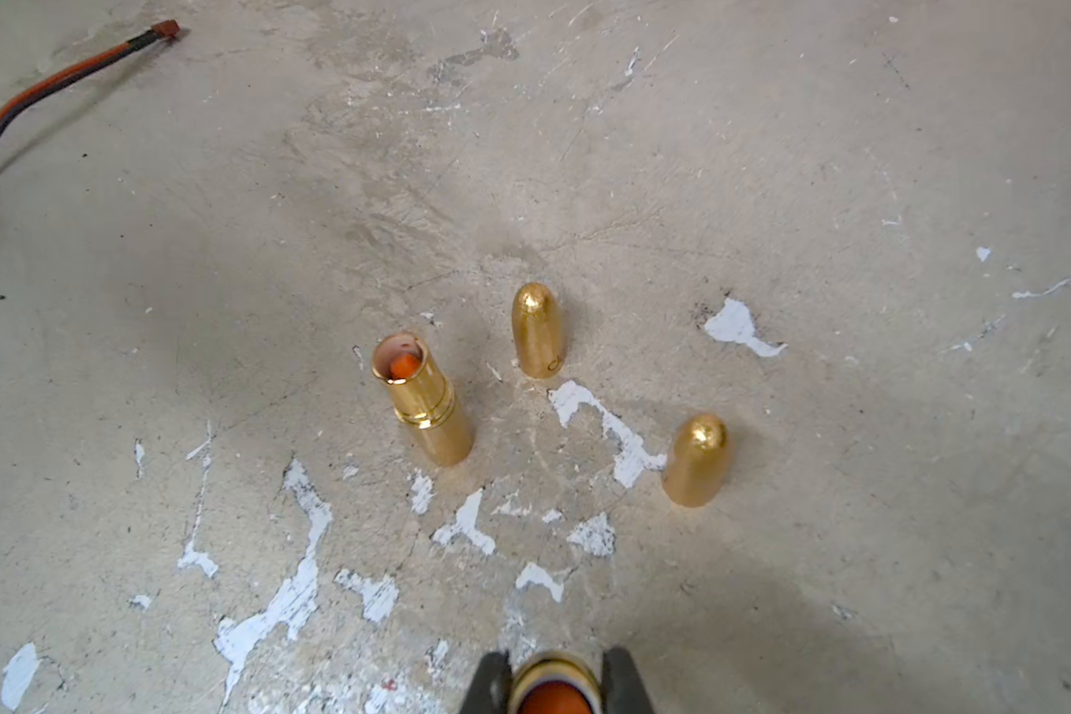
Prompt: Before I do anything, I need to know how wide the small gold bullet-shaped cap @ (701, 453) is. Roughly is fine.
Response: 2 cm

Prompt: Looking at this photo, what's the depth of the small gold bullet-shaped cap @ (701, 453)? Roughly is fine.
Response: 16 cm

